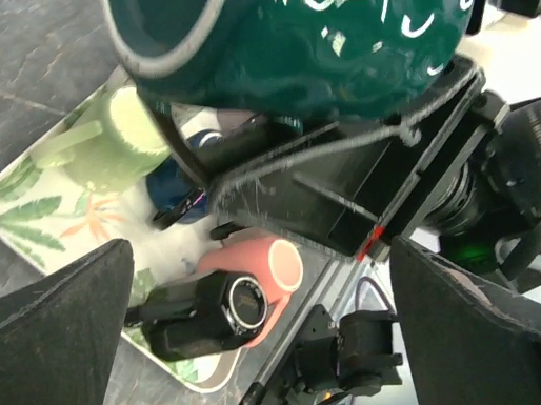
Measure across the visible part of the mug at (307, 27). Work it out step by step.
True span ~ 10.7 cm
Edges: (108, 27), (467, 27)
Span in pixels = 467 - 108 = 359 px
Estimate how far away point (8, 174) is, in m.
0.40
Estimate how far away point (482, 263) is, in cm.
28.7
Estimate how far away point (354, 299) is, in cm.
76.2
